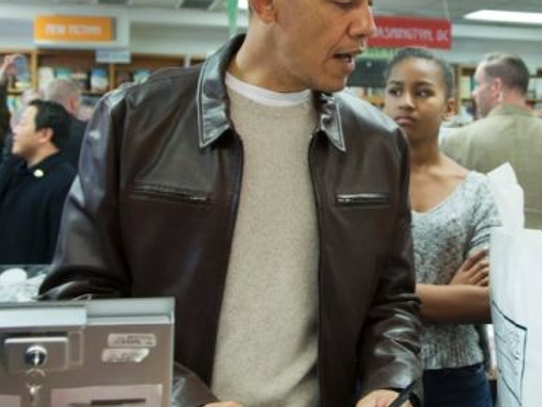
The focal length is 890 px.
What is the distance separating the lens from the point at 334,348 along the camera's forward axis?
5.10 ft

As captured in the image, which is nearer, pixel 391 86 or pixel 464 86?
pixel 391 86

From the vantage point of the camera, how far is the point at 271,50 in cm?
160

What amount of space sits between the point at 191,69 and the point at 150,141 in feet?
0.64

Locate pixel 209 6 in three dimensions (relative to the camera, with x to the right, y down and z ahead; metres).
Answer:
(-0.77, -2.53, 11.71)

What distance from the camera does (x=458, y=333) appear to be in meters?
2.20

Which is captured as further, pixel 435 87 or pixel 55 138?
pixel 55 138

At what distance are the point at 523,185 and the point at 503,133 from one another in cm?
24

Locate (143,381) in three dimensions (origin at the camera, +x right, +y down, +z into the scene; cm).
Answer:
(-14, 19, 99)

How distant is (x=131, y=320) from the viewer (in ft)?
3.24

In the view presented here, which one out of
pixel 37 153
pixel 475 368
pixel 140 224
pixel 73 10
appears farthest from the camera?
pixel 73 10

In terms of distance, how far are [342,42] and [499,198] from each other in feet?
3.08

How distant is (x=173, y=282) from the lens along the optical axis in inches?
59.5

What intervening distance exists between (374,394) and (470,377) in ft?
2.92

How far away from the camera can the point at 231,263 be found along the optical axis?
1542mm

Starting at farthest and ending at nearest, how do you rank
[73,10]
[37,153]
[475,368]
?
1. [73,10]
2. [37,153]
3. [475,368]

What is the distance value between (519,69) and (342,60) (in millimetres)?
2781

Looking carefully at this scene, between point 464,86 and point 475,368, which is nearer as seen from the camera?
point 475,368

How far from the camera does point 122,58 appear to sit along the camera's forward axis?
40.0ft

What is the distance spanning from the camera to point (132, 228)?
1520 mm

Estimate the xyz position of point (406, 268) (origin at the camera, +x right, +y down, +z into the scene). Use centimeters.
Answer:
(25, 12, 165)

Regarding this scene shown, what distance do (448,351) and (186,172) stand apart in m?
0.96

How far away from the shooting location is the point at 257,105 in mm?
1625
